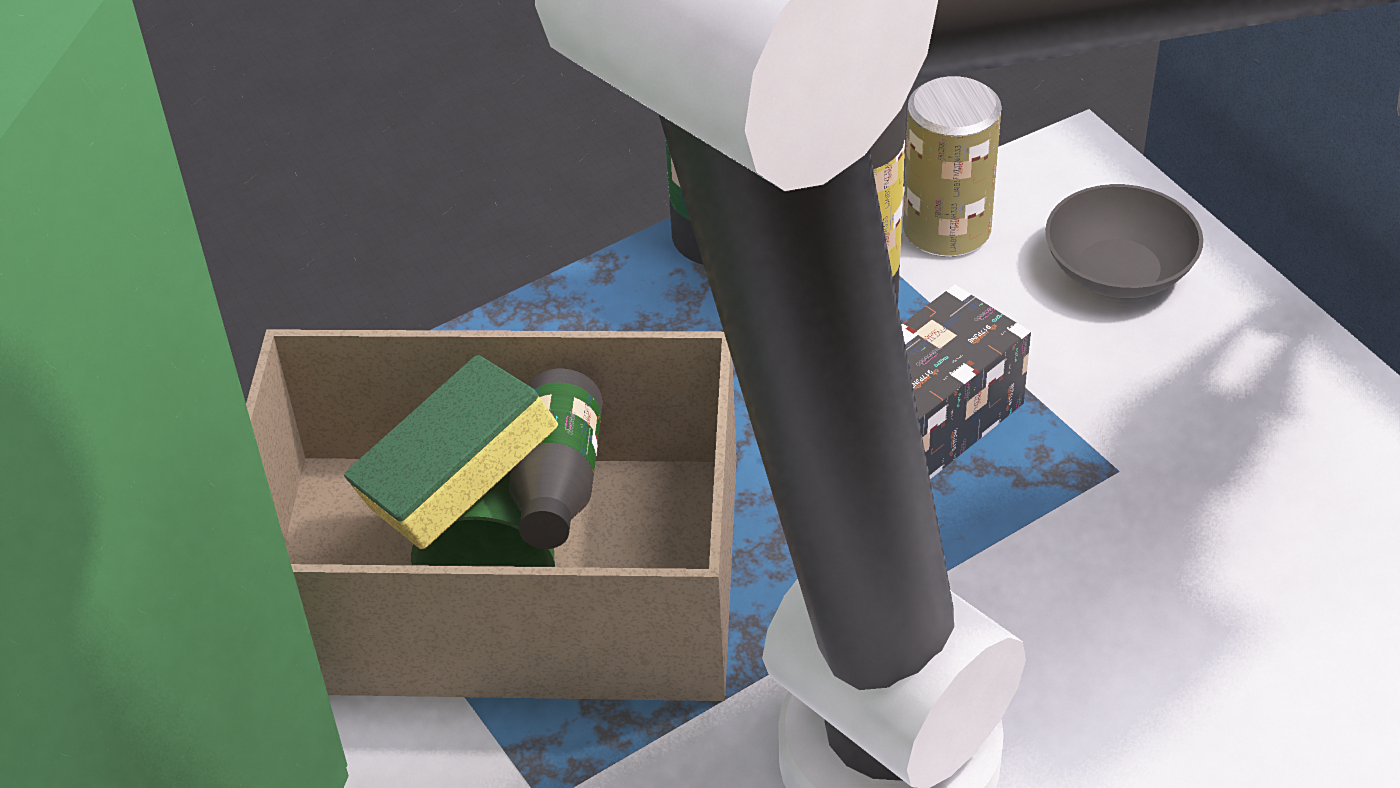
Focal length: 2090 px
A straight line from the spot at (750, 381) to the bowl at (1123, 239) would be seventy-one centimetres long.
The spot at (291, 70) lies at roughly two hundred seventy-four centimetres from the camera.
From the viewpoint of this photo, the can at (951, 165) is one hundred forty-eight centimetres away.
When the sponge at (451, 450) and the bowl at (1123, 239) are compared by camera distance, the farther is the bowl.
The actual distance between the spot at (571, 377) and the can at (951, 165) is close to thirty-four centimetres.
